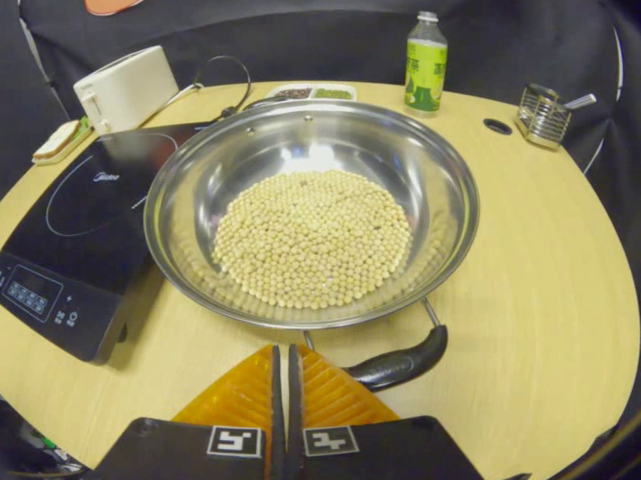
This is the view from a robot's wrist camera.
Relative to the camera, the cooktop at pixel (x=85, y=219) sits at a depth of 24.2 centimeters.
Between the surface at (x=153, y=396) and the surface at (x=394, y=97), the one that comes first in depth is the surface at (x=153, y=396).
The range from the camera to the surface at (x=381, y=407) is 9.1 centimeters.
